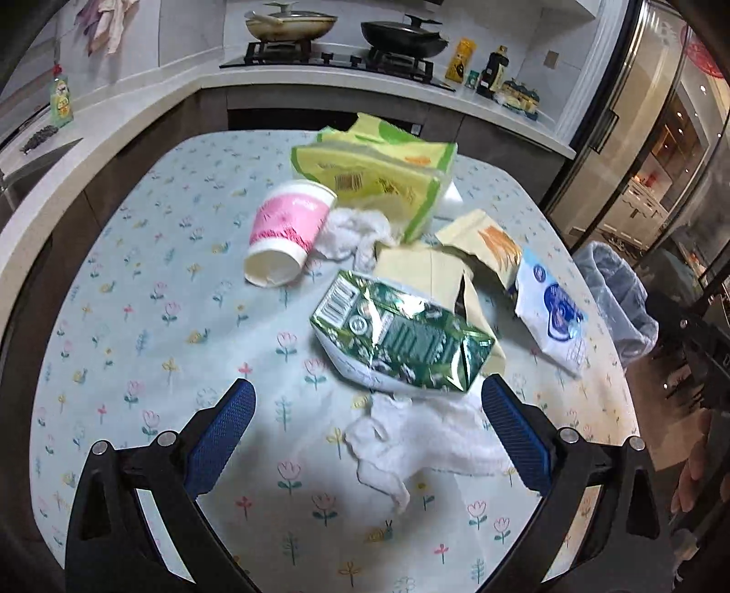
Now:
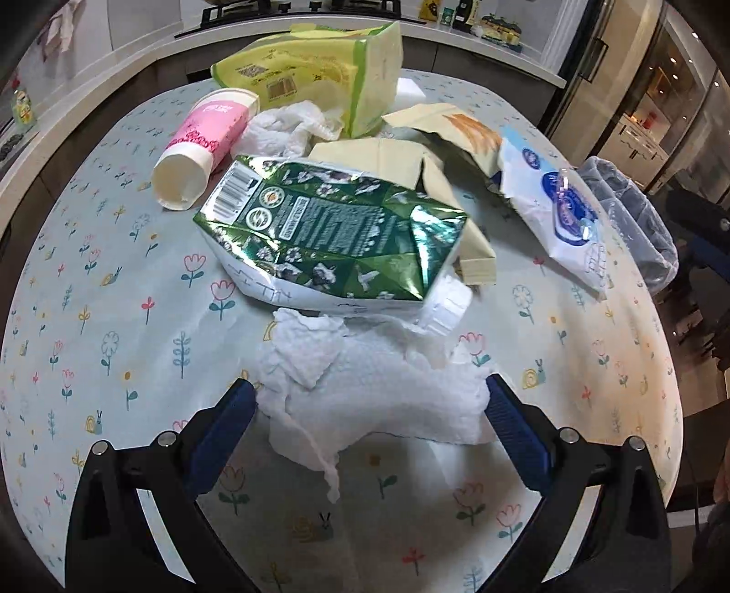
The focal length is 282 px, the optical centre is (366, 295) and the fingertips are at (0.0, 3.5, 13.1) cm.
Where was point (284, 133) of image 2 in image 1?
[356, 235]
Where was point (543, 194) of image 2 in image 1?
[543, 306]
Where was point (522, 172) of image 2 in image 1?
[531, 288]
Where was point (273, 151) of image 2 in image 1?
[346, 249]
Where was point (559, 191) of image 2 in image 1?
[556, 302]
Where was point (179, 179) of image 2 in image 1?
[272, 265]
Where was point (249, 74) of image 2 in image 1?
[326, 167]
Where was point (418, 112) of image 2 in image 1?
[459, 226]
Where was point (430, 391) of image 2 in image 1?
[460, 443]
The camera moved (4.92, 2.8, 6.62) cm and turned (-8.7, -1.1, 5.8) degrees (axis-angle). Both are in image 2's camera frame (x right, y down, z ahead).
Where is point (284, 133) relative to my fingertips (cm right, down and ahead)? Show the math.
In image 1: (356, 235)
Lens distortion: too large to triangulate
Depth by eye ≈ 17.1 cm
Right of the camera ≈ -5.8 cm
Down from the camera ≈ -11.6 cm
From the fingertips = (right, down, depth) - fingertips = (-5.8, -11.6, 17.1) - (0.0, 3.5, 13.1) = (-5.8, -15.1, 4.0) cm
Between the fingers? no
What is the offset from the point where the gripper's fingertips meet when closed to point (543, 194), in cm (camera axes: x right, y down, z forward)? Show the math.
In image 1: (543, 306)
Lens distortion: too large to triangulate
Depth by eye ≈ 15.5 cm
Right of the camera ≈ 12.1 cm
Down from the camera ≈ -6.9 cm
From the fingertips = (right, down, depth) - fingertips = (12.1, -6.9, 15.5) - (0.0, 3.5, 13.1) = (12.1, -10.4, 2.4) cm
Between the fingers? no
